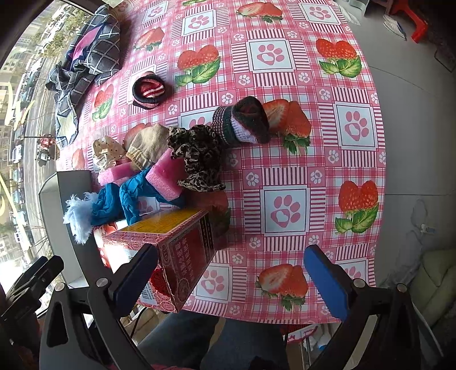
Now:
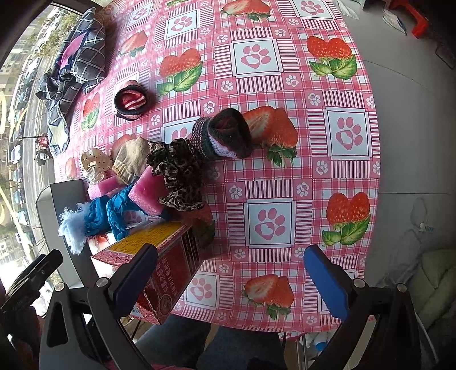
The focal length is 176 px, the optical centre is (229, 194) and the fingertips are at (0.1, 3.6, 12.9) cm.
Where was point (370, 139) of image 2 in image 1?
[375, 131]
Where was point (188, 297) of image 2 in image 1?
[198, 291]
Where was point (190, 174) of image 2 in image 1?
[210, 158]
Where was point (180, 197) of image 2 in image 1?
[201, 178]
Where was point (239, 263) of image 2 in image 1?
[254, 253]
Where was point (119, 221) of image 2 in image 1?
[134, 204]
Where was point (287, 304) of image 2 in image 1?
[301, 294]
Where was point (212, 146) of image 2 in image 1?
[233, 131]
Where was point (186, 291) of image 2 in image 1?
[196, 285]
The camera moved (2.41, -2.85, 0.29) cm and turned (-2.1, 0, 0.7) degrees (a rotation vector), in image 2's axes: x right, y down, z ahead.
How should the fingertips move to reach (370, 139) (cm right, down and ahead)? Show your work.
In image 1: (375, 131)
Lens distortion: too large to triangulate
Depth ≈ 18.2 cm
Right of the camera ≈ 20.0 cm
Down from the camera ≈ -8.0 cm
Offset = (right, down, depth) - fingertips = (20.0, -8.0, 18.2) - (0.1, 3.6, 12.9) = (19.9, -11.6, 5.3) cm
Would closing now pinch that exact spot? no
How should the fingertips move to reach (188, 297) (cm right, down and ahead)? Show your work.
In image 1: (198, 291)
Lens distortion: too large to triangulate
Depth ≈ 29.0 cm
Right of the camera ≈ -8.0 cm
Down from the camera ≈ 19.9 cm
Offset = (right, down, depth) - fingertips = (-8.0, 19.9, 29.0) - (0.1, 3.6, 12.9) = (-8.1, 16.3, 16.1) cm
Would closing now pinch that exact spot? no
